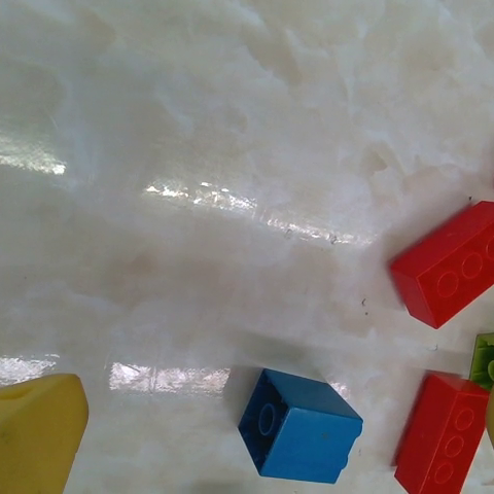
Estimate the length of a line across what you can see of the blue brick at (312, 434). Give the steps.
Actual span ≈ 5.0 cm
Opposite edges: (242, 416), (352, 444)
Apparent span = √((352 - 242)² + (444 - 416)²) = 114 px
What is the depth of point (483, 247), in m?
0.191
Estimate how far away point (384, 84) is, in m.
0.179
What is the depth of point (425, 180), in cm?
19.8
